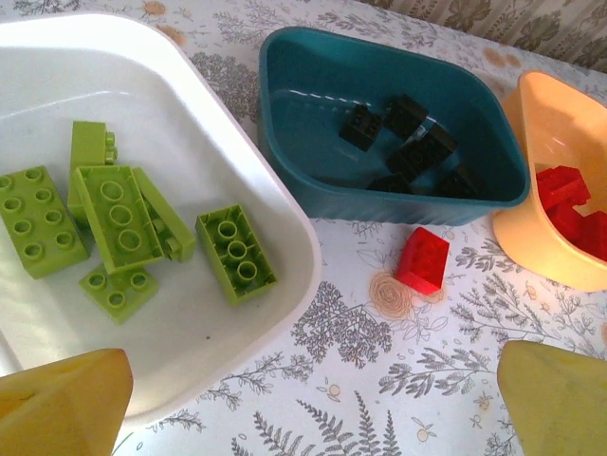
The camera is separated from the table seen at (380, 361) by 27.7 centimetres.
Measured from the camera, the point at (263, 293) is 25.3 centimetres away.
The point at (289, 353) lies at roughly 25.6 centimetres from the camera.
Between the point at (462, 161) and the point at (87, 65), the lens is nearest to the point at (87, 65).
Behind the point at (505, 340), at a greater camera distance, sits the point at (543, 133), by 15.5 centimetres.
Seen from the camera, the point at (225, 423) lies at a depth of 22.5 centimetres.
